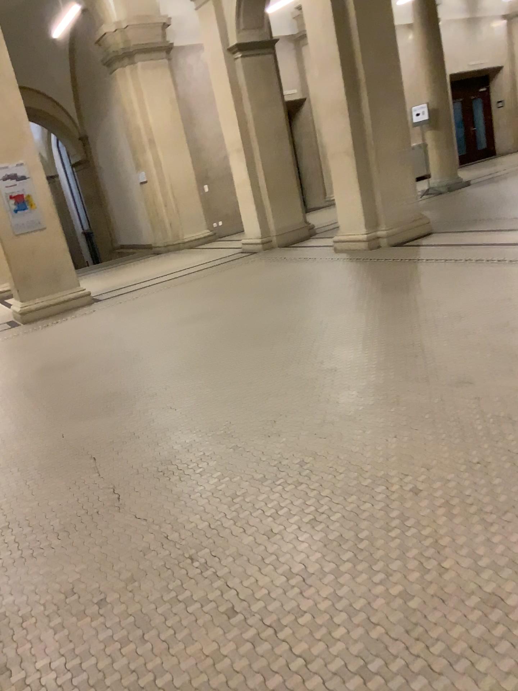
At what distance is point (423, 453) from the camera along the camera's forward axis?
98.9 inches

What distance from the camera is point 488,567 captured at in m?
1.80

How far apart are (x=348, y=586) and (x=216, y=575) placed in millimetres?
480

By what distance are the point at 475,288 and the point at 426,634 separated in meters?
3.53

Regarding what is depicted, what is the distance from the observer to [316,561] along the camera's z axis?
2.00 meters

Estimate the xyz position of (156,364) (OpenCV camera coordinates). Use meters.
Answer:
(-0.82, 0.21, 4.64)

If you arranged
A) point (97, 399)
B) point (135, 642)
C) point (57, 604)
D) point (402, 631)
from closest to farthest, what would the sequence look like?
1. point (402, 631)
2. point (135, 642)
3. point (57, 604)
4. point (97, 399)

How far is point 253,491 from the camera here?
2520 millimetres

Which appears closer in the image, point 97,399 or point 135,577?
point 135,577

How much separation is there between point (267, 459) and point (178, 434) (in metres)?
0.71

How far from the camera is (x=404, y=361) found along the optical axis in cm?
358

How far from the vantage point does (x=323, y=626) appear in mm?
1722

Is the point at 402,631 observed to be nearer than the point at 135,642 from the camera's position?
Yes

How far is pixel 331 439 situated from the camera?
111 inches

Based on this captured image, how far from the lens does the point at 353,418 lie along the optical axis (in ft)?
9.80

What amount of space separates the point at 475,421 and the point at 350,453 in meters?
0.61

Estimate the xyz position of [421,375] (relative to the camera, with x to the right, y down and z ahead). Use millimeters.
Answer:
(951, 217, 3330)

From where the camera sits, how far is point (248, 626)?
5.85 ft

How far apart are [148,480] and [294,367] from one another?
4.71 feet

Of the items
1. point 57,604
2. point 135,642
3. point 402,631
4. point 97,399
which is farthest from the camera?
point 97,399

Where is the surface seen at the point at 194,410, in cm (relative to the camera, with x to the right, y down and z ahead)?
(-40, 45, 357)

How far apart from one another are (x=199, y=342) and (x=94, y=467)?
2.00 meters
